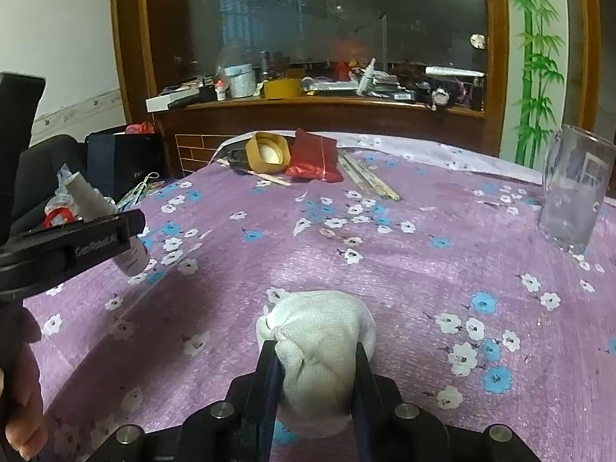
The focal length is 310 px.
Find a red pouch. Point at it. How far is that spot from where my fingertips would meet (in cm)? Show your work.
Where the fingertips would meet: at (312, 354), depth ≈ 12.9 cm
Red pouch: at (314, 154), depth ≈ 49.4 cm
Ahead = object depth - fingertip depth = 49.4 - 12.9 = 36.5 cm
Right of the fingertips ≈ 0.6 cm
Down from the fingertips ≈ -22.4 cm
Total distance = √(ahead² + right² + down²) = √(36.5² + 0.6² + (-22.4)²) = 42.8 cm
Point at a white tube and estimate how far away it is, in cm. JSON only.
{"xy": [92, 205], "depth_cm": 17.2}
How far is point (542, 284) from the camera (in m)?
0.26
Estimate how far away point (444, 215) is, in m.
0.36
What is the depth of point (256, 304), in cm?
25.6
